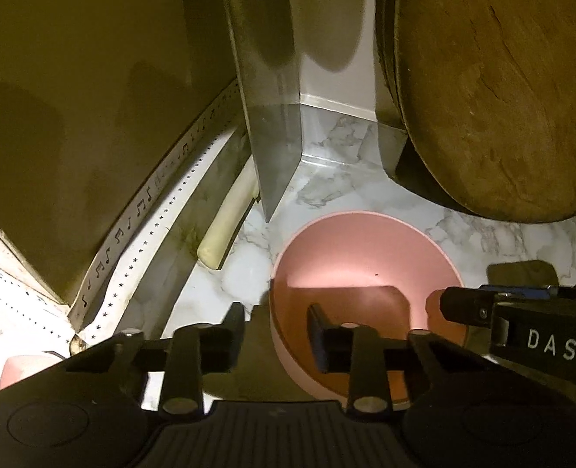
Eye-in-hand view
Query: What distance is the point at <163, 421> from the camera at in m? Digits only.
Result: 0.054
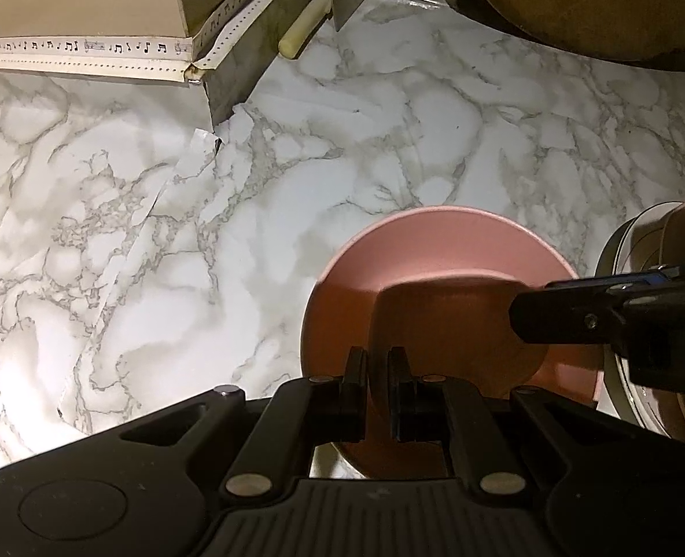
Query: What distance is the point at <467, 220> from the camera at in m? Digits only.
Result: 0.164
